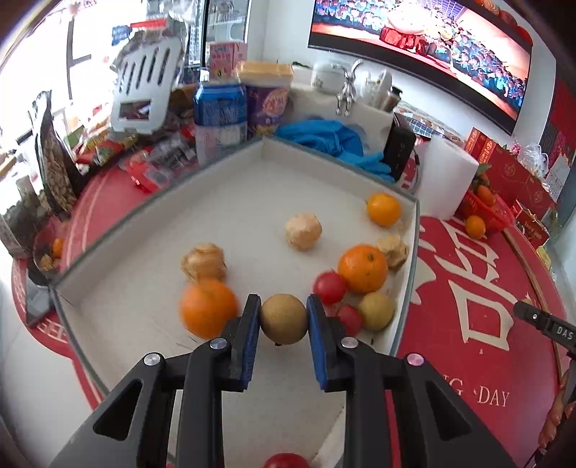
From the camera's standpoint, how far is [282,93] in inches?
9.03

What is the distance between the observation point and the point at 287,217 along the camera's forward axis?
0.209 meters

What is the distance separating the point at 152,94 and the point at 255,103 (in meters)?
0.136

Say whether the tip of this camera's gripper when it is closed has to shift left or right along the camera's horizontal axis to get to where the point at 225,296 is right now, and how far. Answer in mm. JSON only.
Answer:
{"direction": "left", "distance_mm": 31}

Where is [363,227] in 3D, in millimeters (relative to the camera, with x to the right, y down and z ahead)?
(81, -18, 212)

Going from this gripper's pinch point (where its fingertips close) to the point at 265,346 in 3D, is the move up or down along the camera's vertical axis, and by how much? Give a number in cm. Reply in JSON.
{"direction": "down", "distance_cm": 2.8}

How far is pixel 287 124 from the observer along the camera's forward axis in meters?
0.270

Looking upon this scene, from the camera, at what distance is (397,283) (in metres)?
0.157

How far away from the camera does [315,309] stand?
0.106 metres

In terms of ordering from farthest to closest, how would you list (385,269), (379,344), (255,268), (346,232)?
(346,232), (255,268), (385,269), (379,344)

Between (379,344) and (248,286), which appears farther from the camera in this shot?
(248,286)

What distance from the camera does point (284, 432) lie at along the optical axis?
9.2cm

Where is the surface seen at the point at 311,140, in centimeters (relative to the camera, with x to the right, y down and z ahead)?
(3.6, -13.4, 25.8)

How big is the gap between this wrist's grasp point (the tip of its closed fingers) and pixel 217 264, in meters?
0.049

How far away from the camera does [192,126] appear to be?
276 millimetres

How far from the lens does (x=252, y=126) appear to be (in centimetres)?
25.4

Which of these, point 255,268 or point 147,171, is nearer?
point 255,268

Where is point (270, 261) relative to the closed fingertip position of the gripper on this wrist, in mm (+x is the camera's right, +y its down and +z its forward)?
(-10, -22, 42)

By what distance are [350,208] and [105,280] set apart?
24.8 cm

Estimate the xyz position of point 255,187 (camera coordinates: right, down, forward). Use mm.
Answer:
(-30, -64, 235)

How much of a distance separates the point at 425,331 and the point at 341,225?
0.128 m

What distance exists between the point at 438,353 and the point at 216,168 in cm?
27.0

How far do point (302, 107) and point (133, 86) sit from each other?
0.252 m

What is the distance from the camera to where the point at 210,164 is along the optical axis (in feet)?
0.677

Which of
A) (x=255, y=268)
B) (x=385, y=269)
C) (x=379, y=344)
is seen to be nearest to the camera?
(x=379, y=344)

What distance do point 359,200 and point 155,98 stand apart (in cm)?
28.2

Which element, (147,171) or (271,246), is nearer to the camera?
(271,246)
